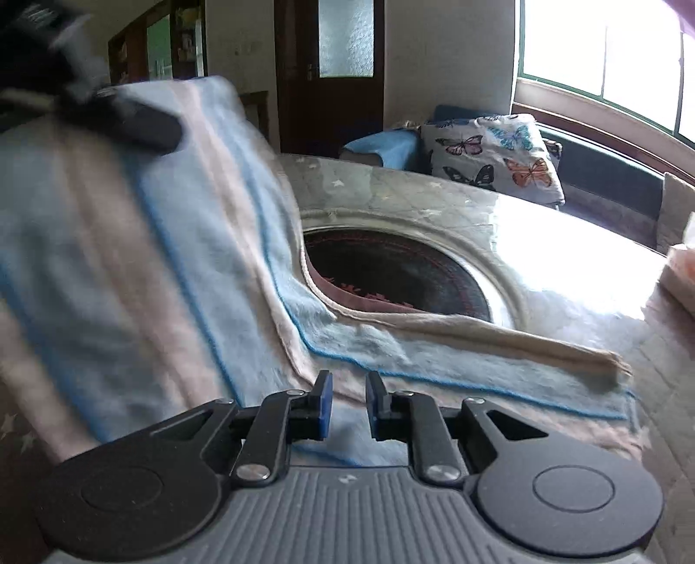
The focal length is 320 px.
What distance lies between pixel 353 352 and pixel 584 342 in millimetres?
186

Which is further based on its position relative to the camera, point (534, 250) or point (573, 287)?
point (534, 250)

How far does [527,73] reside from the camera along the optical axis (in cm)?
167.5

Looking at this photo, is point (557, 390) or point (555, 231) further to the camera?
point (555, 231)

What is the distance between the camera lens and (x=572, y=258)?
306mm

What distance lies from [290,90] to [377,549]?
2657 mm

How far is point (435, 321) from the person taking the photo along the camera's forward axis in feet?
0.718

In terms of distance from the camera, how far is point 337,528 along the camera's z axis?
4.3 cm

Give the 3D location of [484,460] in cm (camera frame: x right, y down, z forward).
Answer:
(3.2, 3.8, 6.5)

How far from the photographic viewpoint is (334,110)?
2070 mm

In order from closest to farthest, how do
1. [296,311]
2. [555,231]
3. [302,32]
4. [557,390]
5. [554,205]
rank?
[557,390], [296,311], [555,231], [554,205], [302,32]

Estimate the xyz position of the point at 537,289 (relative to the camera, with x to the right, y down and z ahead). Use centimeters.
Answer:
(17.5, -1.1, 26.0)

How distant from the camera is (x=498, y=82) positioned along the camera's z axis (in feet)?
4.445

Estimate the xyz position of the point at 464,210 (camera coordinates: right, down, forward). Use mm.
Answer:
(152, -118, 390)

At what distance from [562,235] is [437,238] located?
0.622 ft

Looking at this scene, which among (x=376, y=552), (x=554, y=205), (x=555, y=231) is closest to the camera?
(x=376, y=552)

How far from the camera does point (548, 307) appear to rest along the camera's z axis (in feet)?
0.789

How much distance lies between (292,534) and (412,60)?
211.0cm

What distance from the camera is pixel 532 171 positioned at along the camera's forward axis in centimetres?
117.4

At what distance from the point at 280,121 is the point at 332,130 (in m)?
0.429

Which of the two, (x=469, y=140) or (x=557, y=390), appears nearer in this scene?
(x=557, y=390)

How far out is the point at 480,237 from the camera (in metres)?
0.336

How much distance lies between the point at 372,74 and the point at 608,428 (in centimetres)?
229.6
